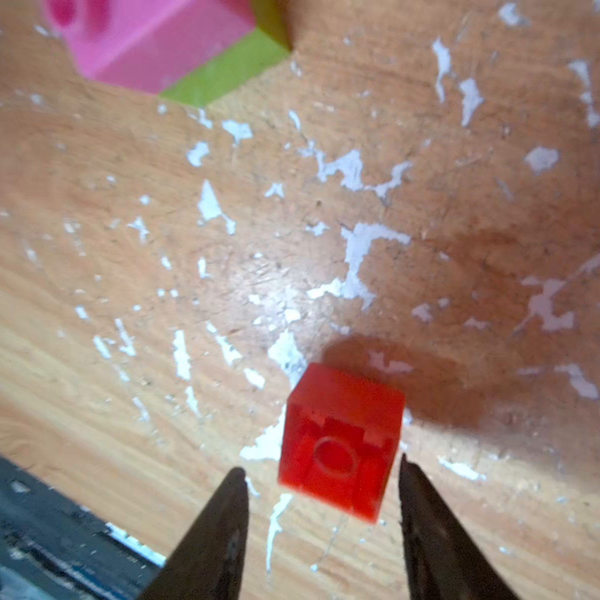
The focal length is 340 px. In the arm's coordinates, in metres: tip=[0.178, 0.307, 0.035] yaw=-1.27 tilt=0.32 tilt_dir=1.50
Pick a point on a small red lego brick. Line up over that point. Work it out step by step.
Small red lego brick: at (345, 411)
Spot straight below the gripper: (329, 475)
Gap right in the picture ≈ 0.003 m
Gap up in the picture ≈ 0.017 m
Picture right, in the arm's axes = (cos(yaw), sin(yaw)) = (cos(-1.27), sin(-1.27)) = (0.296, -0.955)
Picture up, in the arm's axes = (-sin(yaw), cos(yaw)) = (0.955, 0.296)
Move = gap right · picture right + gap up · picture up = 0.003 · (0.296, -0.955) + 0.017 · (0.955, 0.296) = (0.017, 0.002) m
New position = tip + move = (0.178, 0.307) + (0.017, 0.002) = (0.195, 0.309) m
Length of the move = √(0.017² + 0.002²) = 0.017 m
Lined up to begin with (within 0.02 m)? 0.017 < 0.02, so yes
